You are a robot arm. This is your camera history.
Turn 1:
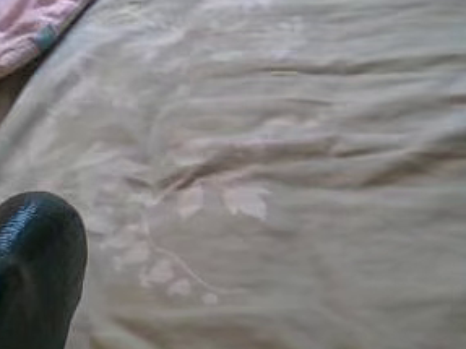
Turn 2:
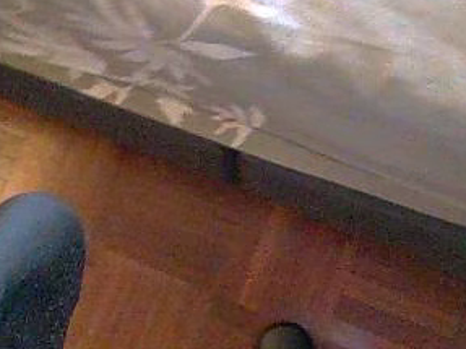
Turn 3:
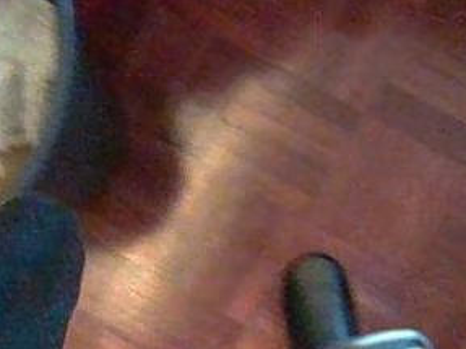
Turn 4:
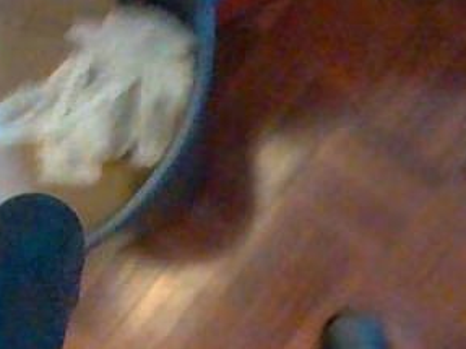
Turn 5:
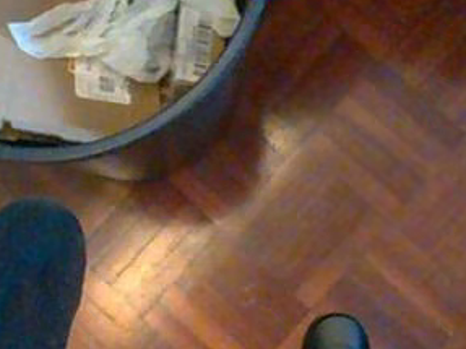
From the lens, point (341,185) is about 67 centimeters away.
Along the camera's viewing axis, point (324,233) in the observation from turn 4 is 66 centimeters out.
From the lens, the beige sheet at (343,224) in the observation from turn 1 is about 43 centimeters away.
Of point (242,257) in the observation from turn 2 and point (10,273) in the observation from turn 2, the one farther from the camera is point (242,257) in the observation from turn 2.
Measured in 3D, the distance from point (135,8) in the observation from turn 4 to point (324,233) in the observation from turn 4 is 29 centimeters.
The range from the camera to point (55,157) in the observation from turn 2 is 71 centimeters.
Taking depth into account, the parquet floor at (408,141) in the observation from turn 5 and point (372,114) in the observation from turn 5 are 5 centimeters apart.
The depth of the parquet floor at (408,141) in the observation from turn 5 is 68 centimeters.
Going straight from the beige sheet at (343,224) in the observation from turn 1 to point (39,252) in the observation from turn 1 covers 36 centimeters.
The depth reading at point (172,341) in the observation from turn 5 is 65 centimeters.
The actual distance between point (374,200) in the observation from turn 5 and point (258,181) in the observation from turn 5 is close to 12 centimeters.
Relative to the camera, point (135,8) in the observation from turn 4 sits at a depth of 52 centimeters.
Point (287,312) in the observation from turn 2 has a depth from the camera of 68 centimeters.
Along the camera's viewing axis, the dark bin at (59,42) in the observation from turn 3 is 41 centimeters out.
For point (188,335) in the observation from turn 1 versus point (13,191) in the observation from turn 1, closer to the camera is point (188,335) in the observation from turn 1.
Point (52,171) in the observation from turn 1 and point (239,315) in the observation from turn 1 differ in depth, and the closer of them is point (239,315) in the observation from turn 1.
